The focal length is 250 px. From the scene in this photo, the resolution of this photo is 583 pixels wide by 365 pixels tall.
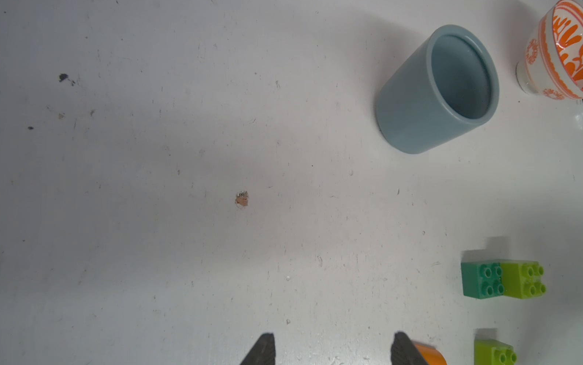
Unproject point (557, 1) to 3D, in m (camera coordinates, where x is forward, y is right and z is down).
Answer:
(0.387, 0.456, -0.294)

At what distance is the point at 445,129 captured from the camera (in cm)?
18.3

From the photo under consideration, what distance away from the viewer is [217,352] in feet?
0.564

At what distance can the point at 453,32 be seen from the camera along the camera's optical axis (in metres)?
0.184

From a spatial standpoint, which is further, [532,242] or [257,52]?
[532,242]

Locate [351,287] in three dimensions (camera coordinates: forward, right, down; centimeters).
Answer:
(20.3, 5.3, 8.6)

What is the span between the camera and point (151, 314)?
0.553ft

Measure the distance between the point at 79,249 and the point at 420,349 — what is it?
0.271 m

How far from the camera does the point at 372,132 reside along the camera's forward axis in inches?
9.36

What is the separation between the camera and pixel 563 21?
11.35 inches

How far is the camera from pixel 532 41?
0.940 feet

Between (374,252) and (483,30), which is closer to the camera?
(374,252)

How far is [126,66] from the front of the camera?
197mm

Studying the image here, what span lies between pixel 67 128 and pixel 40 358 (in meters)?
0.128

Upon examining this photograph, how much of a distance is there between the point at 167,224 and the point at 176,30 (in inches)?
5.52

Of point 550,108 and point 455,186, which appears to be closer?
point 455,186

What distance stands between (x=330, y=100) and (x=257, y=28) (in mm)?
85

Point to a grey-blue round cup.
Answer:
(439, 88)
